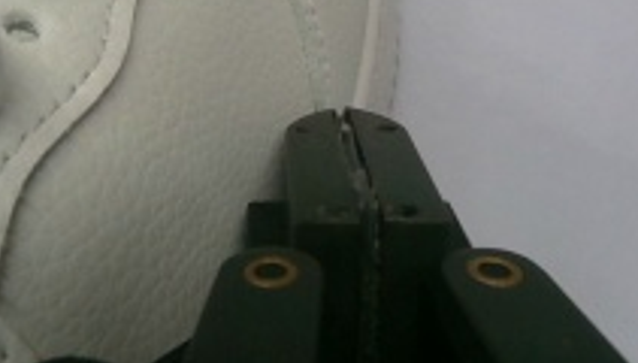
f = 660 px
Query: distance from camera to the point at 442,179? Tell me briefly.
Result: Depth: 150 mm.
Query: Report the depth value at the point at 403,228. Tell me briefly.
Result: Looks like 79 mm.
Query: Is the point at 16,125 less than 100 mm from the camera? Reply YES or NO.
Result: YES
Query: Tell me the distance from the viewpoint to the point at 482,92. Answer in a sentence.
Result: That's 155 mm.
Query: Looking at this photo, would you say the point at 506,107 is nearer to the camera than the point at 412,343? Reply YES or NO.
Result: NO
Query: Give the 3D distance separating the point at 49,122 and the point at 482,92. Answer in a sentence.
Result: That's roughly 106 mm.
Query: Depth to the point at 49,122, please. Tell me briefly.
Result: Approximately 78 mm.
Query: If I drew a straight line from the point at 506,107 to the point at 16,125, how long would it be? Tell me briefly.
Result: 111 mm or so.
